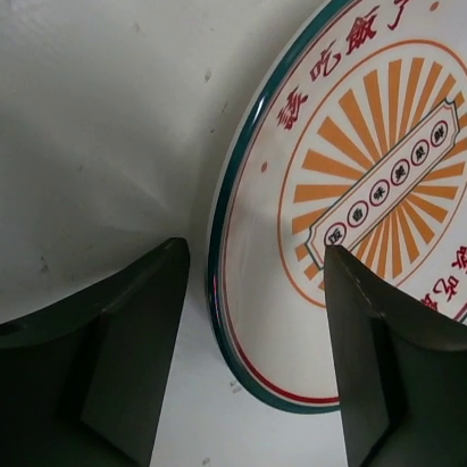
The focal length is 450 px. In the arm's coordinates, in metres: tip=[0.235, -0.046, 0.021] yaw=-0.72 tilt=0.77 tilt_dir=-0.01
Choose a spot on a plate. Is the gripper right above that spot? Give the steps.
Plate: pixel (392, 134)
Where the gripper would land: (246, 246)
Offset right in the picture ≈ 0.076 m
Offset up in the picture ≈ 0.025 m
Picture right, in the arm's axes = (cos(yaw), sin(yaw)) = (cos(-0.72), sin(-0.72)) = (0.752, -0.659)
Picture up, in the arm's axes = (-sin(yaw), cos(yaw)) = (0.659, 0.752)
Move = offset right * picture right + offset up * picture up = 0.076 * (0.752, -0.659) + 0.025 * (0.659, 0.752) = (0.074, -0.031) m
Target = tip + move = (0.235, -0.046) + (0.074, -0.031) = (0.309, -0.077) m
Distance to move = sqrt(0.074^2 + (-0.031)^2) = 0.080 m
Lined up (within 0.02 m)? 0.080 >= 0.02, so no
